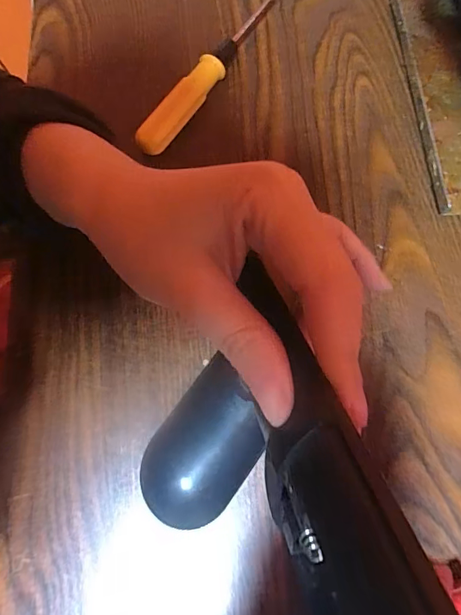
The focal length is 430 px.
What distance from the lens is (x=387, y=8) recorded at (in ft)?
0.888

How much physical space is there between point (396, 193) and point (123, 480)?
0.224 m

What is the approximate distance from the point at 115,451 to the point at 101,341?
57mm

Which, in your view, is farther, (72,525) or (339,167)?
(339,167)

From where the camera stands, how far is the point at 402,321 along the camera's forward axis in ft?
0.817

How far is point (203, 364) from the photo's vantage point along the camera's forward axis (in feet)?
0.826

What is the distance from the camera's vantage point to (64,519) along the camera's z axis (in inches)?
9.54

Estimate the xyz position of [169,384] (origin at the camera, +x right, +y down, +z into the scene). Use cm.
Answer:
(-3.2, 3.8, 25.0)

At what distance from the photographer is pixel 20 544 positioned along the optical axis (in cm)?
24.2

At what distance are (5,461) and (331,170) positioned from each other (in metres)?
0.247

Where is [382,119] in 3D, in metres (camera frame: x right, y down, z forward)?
(0.104, -0.129, 0.267)

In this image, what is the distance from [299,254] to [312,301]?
0.045 feet

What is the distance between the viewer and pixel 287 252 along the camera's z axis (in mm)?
124

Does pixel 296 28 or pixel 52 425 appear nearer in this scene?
pixel 52 425

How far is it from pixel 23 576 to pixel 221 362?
0.435ft

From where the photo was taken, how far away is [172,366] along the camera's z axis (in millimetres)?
252

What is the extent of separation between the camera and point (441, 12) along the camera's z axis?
0.270 m

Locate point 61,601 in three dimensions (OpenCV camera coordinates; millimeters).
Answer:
(-78, 131, 238)

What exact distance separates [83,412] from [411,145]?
0.836ft

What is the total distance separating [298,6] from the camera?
0.922 feet

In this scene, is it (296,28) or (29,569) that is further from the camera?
(296,28)
